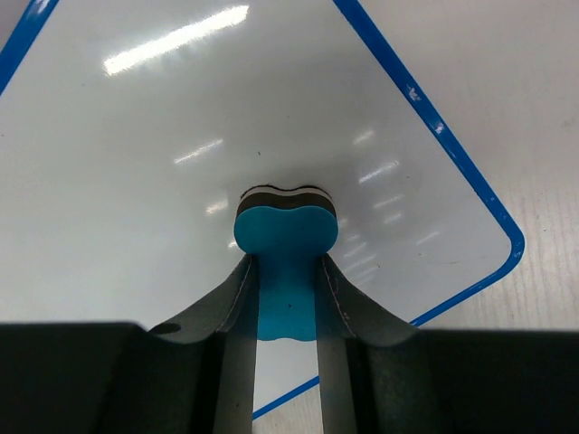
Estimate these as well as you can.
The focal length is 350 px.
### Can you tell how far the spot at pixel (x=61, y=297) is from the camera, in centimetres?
17.4 cm.

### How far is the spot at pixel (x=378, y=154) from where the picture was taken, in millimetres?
140 mm.

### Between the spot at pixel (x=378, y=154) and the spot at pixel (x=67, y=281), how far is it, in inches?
6.1 in.

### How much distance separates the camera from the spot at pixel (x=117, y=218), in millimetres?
149 mm.

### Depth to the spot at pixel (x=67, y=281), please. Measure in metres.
0.168 m.

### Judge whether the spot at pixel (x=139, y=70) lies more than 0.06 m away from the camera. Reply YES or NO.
YES.

